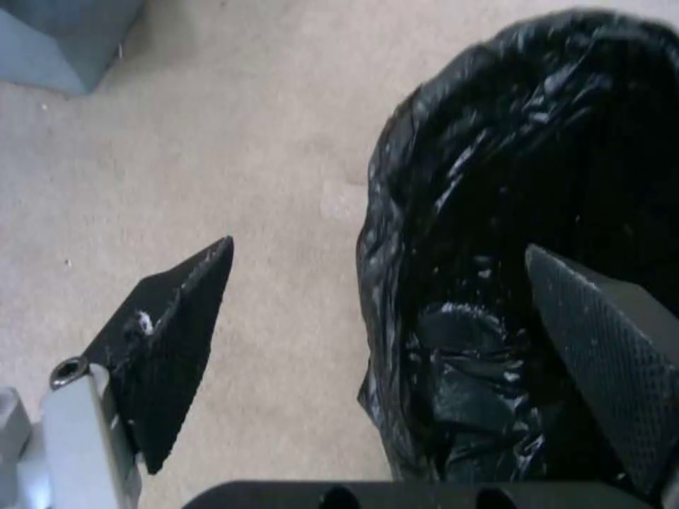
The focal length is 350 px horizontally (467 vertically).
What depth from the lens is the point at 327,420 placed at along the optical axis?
364mm

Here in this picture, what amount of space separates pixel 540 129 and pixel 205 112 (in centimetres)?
45.7

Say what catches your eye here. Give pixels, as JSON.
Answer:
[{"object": "bin", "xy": [495, 283]}]

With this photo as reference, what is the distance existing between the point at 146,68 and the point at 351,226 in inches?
15.19

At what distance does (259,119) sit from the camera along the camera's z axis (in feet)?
1.669

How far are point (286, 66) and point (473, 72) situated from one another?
1.406 ft

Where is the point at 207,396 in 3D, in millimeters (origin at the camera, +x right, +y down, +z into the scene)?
(-139, 110, 370)

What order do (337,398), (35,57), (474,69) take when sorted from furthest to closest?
(35,57) > (337,398) > (474,69)

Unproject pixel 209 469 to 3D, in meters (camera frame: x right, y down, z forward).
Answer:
(-0.129, 0.158, 0.346)

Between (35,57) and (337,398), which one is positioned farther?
(35,57)

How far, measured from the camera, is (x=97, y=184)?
46.3 cm

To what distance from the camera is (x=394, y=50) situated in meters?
0.565

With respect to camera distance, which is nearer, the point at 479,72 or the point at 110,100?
the point at 479,72

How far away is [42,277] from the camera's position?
1.357 feet

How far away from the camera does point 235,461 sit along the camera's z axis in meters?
0.348

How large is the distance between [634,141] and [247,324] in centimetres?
35.5

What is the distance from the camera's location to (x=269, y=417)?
1.193 ft

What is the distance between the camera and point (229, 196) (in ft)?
1.509
